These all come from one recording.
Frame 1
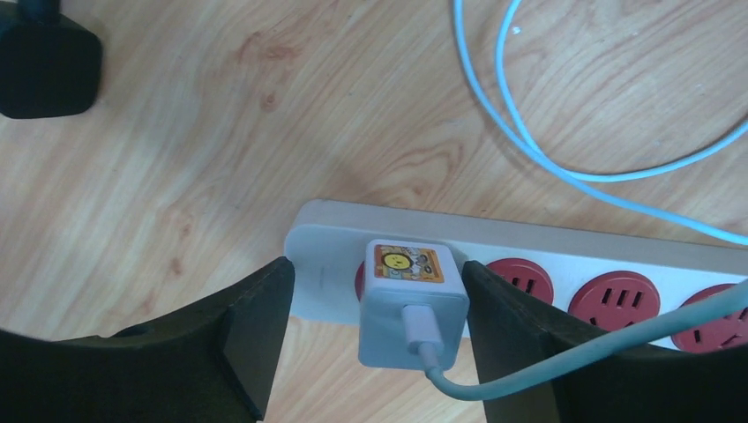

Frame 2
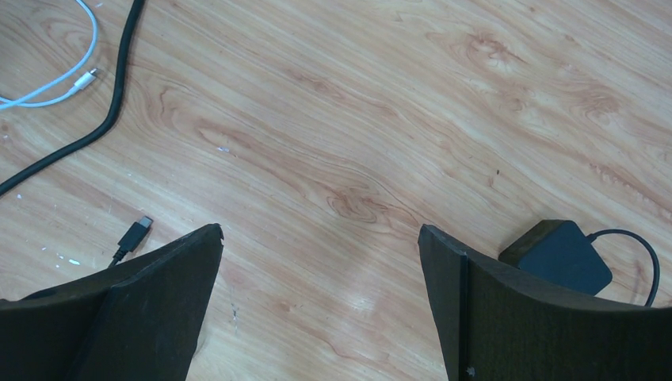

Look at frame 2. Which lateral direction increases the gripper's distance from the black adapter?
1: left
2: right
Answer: 1
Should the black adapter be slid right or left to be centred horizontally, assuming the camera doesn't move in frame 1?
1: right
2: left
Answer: 1
